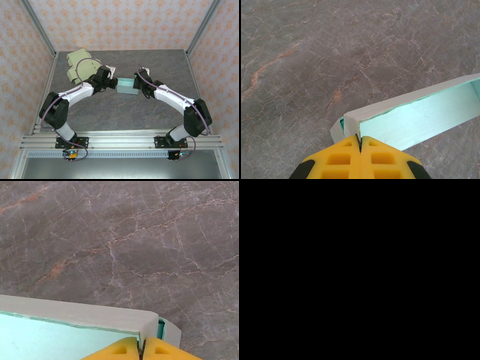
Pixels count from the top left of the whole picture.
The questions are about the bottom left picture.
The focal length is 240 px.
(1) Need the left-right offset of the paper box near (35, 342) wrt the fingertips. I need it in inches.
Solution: left 2.2 inches
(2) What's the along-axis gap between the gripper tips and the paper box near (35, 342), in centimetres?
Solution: 2.5 centimetres
